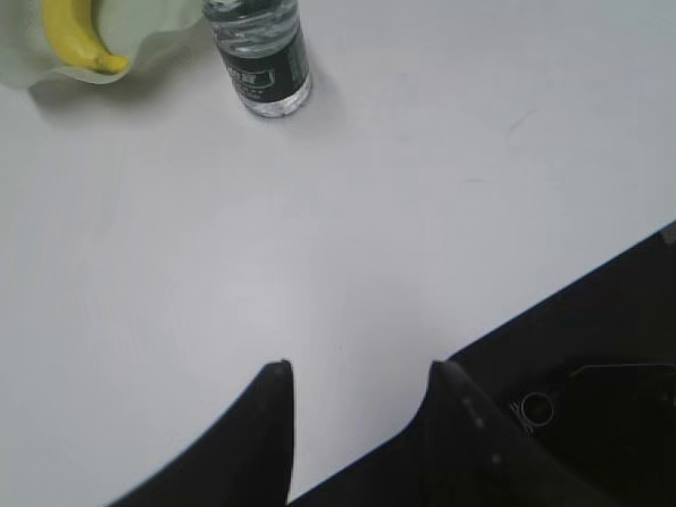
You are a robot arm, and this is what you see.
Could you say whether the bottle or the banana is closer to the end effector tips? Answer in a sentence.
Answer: I'd say the bottle.
